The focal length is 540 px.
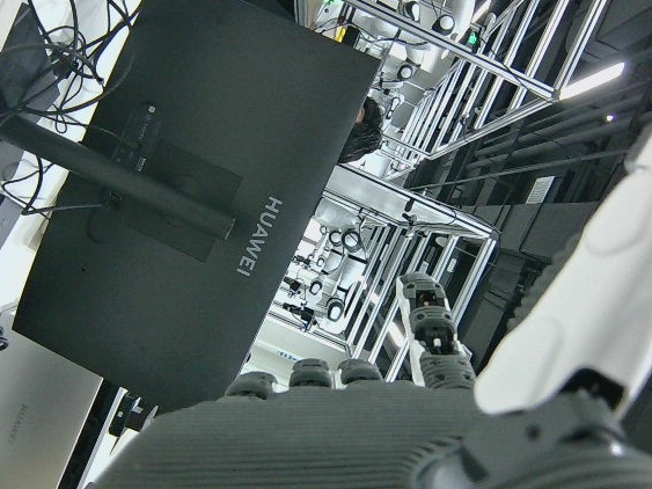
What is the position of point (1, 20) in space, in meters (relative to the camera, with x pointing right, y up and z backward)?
(-0.301, 0.208, -0.496)

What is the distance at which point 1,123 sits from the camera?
22.69 inches

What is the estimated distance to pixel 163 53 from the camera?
2.276 feet

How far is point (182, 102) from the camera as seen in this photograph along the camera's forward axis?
0.690 m

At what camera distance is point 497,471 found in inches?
3.23

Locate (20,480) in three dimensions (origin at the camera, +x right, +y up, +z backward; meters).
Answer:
(-0.512, -0.395, -0.888)

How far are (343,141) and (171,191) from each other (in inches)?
8.65

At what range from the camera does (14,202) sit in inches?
30.14

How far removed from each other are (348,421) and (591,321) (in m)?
0.048

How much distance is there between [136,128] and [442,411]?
0.675 metres

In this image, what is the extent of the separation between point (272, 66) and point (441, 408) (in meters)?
0.637

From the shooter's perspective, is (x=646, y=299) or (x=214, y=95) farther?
(x=214, y=95)

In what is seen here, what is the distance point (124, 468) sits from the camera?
92 millimetres

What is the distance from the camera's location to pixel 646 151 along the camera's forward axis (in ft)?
0.299

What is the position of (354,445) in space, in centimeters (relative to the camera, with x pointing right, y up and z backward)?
(0.5, -3.6, -9.7)

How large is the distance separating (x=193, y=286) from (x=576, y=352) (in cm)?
64.3

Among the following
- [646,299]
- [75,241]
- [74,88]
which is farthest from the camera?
[74,88]

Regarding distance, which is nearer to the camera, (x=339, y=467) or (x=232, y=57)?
(x=339, y=467)

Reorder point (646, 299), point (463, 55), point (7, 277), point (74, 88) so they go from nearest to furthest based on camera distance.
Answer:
point (646, 299) < point (74, 88) < point (7, 277) < point (463, 55)

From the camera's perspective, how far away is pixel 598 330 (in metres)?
0.084

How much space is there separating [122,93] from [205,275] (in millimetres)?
260

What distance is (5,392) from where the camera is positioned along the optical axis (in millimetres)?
888

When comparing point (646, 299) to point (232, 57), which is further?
point (232, 57)
